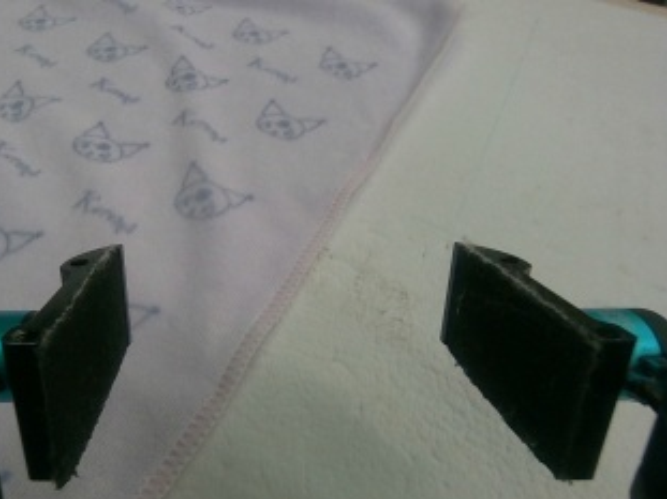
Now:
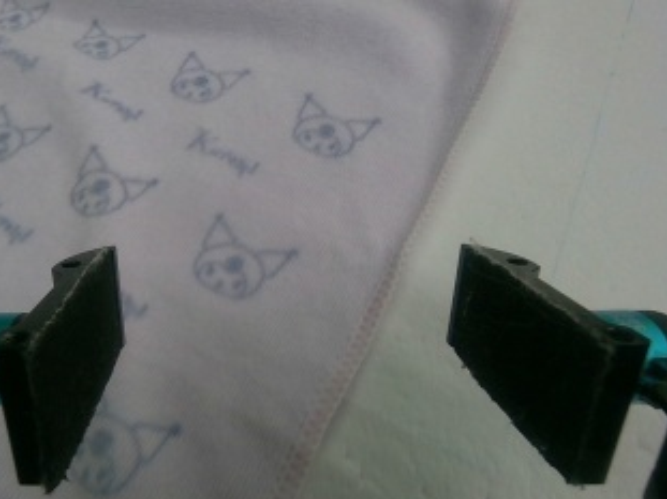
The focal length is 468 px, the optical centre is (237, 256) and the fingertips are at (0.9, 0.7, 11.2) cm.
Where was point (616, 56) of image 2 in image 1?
[525, 48]
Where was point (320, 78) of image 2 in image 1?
[336, 38]
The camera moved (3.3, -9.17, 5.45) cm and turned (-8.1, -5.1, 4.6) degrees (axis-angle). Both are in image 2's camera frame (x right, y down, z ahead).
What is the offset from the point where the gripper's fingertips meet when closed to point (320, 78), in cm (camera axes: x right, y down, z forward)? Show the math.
Same point in image 1: (336, 38)
Lens distortion: small
With the camera's turn undone = (336, 38) rotated by (8.1, 5.1, -4.6) degrees = (368, -65)
Parallax in y = -65 - 78 = -143 px
Pixels from centre = -65 - 256 = -321 px
Depth = (focal length · move down - pixels from centre · move ahead) / parallax = (468 · (-9.17) - (-321) · 5.45) / (-143) = (-4291.56 - (-1749.45)) / (-143) = -2542.11 / (-143) = 17.8 cm
Right of the camera = (x - centre x) · depth / focal length = (320 - 237) · 17.8 / 468 = 3.2 cm
Down from the camera = (y - centre y) · depth / focal length = (78 - 256) · 17.8 / 468 = -6.8 cm
Offset = (right, down, depth) - fingertips = (3.2, -6.8, 17.8) - (0.9, 0.7, 11.2) = (2.3, -7.5, 6.6) cm
Between the fingers? no
